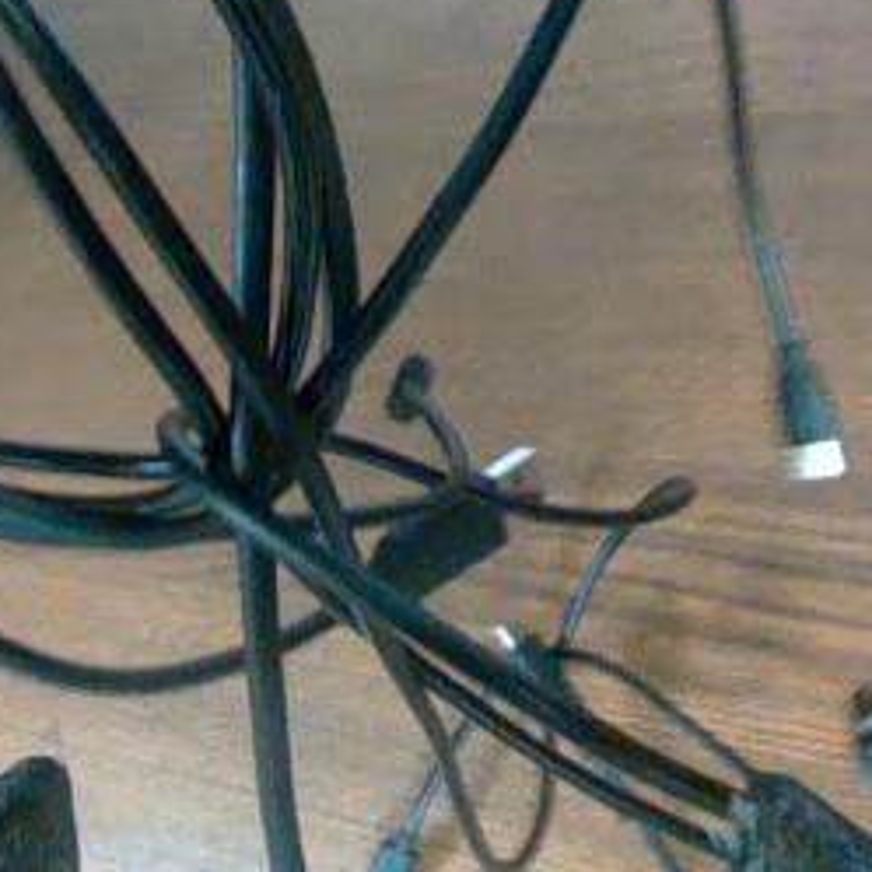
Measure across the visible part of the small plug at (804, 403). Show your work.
True span: about 3.9 cm
Endpoints: (792, 343), (819, 477)
Span in the image = sqrt((819 - 792)^2 + (477 - 343)^2) = 137 px
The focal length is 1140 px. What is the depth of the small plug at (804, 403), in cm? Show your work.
Depth = focal length * true span / span in the image = 1140 * 3.9 / 137 = 32.5 cm
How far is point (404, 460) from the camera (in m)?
0.36
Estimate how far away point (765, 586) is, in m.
0.30
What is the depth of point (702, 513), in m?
0.32
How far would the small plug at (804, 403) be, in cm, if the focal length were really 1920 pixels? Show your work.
Depth = focal length * true span / span in the image = 1920 * 3.9 / 137 = 54.7 cm
